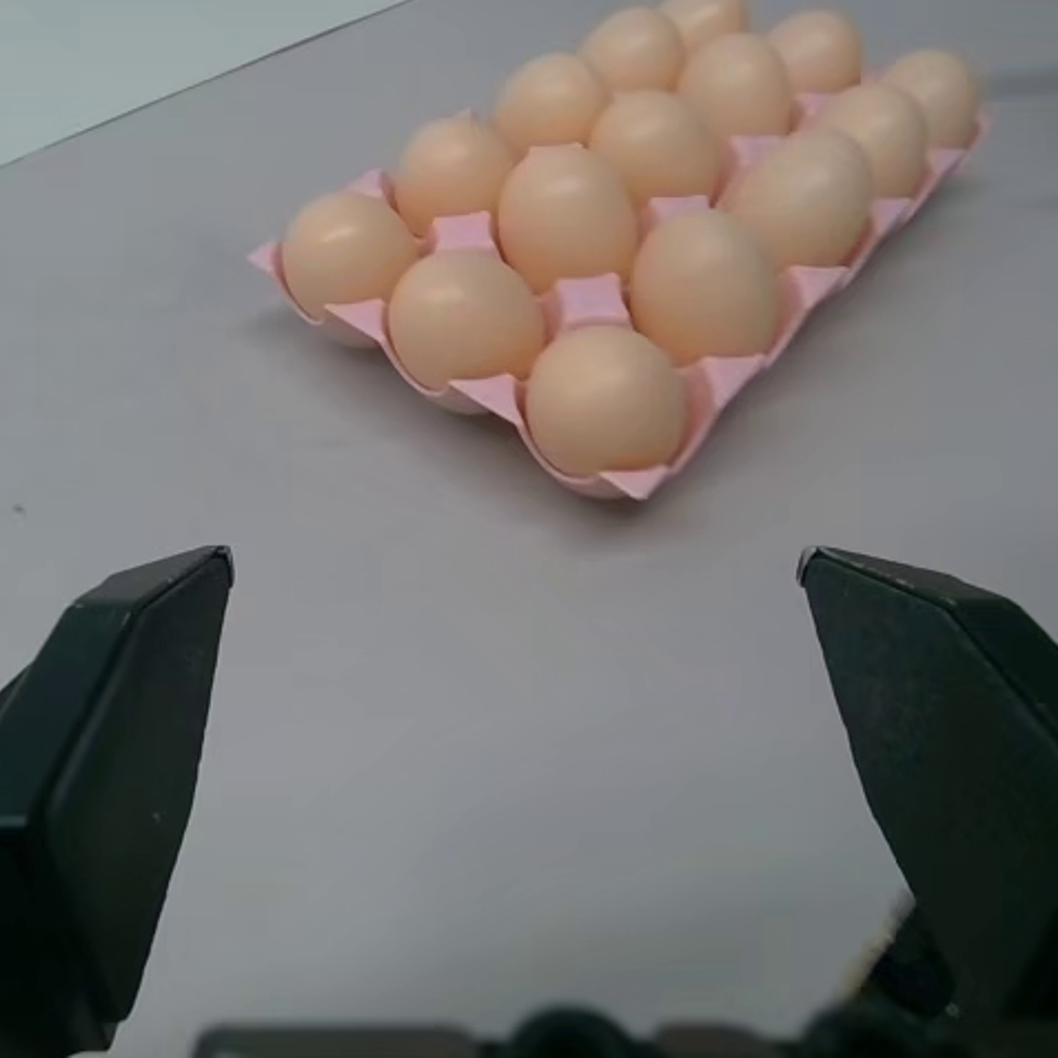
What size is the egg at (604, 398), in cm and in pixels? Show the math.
Physical size ≈ 3.9 cm
Opposite edges: (524, 410), (684, 388)
Size in pixels = √((684 - 524)² + (410 - 388)²) = 162 px
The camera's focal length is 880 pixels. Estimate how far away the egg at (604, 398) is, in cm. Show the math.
Distance = focal length · physical size / size in pixels = 880 · 3.9 / 162 = 21.2 cm
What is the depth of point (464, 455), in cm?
24.2
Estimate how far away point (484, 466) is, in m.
0.24
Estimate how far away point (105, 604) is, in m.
0.08
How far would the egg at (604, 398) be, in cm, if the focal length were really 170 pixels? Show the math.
Distance = focal length · physical size / size in pixels = 170 · 3.9 / 162 = 4.1 cm
